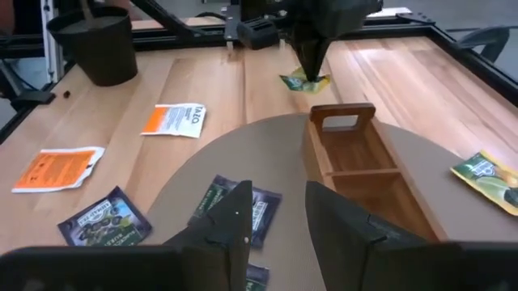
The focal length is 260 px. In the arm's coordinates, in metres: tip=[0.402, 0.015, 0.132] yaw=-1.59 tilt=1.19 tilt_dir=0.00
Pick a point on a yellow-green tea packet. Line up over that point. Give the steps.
Yellow-green tea packet: pixel (482, 172)
Going straight down, the gripper lands: below the image
Error right in the image ≈ 0.230 m
Error up in the image ≈ 0.122 m
Image right, in the arm's axes = (cos(yaw), sin(yaw)) = (cos(-1.59), sin(-1.59)) = (-0.019, -1.000)
Image up, in the arm's axes = (-sin(yaw), cos(yaw)) = (1.000, -0.019)
Move = error right · image right + error up · image up = 0.230 · (-0.019, -1.000) + 0.122 · (1.000, -0.019) = (0.118, -0.232) m
New position = tip + move = (0.402, 0.015) + (0.118, -0.232) = (0.520, -0.217) m
Distance to move = √(0.118² + (-0.232)²) = 0.260 m
Already lined up (within 0.02 m)? 0.260 ≥ 0.02, so no
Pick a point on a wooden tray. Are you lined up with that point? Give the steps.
Wooden tray: pixel (351, 162)
Going straight down, the gripper lands: below the image
Error right in the image ≈ 0.091 m
Error up in the image ≈ 0.141 m
Image right, in the arm's axes = (cos(yaw), sin(yaw)) = (cos(-1.59), sin(-1.59)) = (-0.019, -1.000)
Image up, in the arm's axes = (-sin(yaw), cos(yaw)) = (1.000, -0.019)
Move = error right · image right + error up · image up = 0.091 · (-0.019, -1.000) + 0.141 · (1.000, -0.019) = (0.139, -0.094) m
New position = tip + move = (0.402, 0.015) + (0.139, -0.094) = (0.541, -0.079) m
Distance to move = √(0.139² + (-0.094)²) = 0.168 m
Lined up (within 0.02 m)? 0.168 ≥ 0.02, so no
